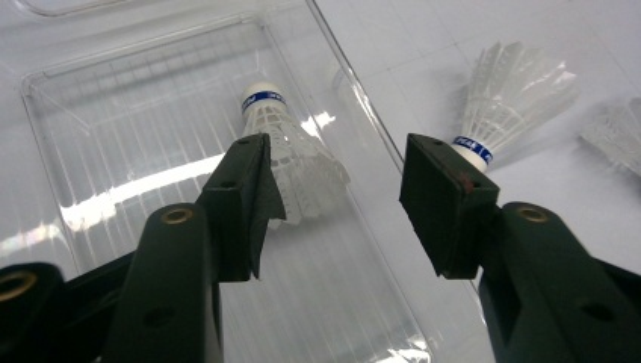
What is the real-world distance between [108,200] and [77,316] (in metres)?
0.140

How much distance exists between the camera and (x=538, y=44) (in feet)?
0.842

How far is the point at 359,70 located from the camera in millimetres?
228

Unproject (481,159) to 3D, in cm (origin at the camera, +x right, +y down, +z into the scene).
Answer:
(9.5, -1.3, 19.3)

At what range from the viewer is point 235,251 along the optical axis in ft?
0.269

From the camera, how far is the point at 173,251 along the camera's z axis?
0.212ft

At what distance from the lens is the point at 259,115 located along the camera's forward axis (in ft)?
0.567

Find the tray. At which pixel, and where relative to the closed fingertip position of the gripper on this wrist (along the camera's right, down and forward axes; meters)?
[114,114], offset (-0.129, -0.036, 0.088)

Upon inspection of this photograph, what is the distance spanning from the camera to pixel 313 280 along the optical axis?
18.5 centimetres

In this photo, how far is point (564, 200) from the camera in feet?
0.727

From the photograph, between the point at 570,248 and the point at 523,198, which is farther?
the point at 523,198

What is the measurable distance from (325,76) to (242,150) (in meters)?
0.141

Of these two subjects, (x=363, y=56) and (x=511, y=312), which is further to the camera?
(x=363, y=56)

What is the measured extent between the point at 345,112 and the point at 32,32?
20.1 centimetres

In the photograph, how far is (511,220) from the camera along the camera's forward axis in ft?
0.241

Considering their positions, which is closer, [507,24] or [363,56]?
[363,56]

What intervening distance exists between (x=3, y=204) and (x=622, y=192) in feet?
1.264

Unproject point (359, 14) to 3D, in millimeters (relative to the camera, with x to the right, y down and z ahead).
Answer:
(28, -123, 241)
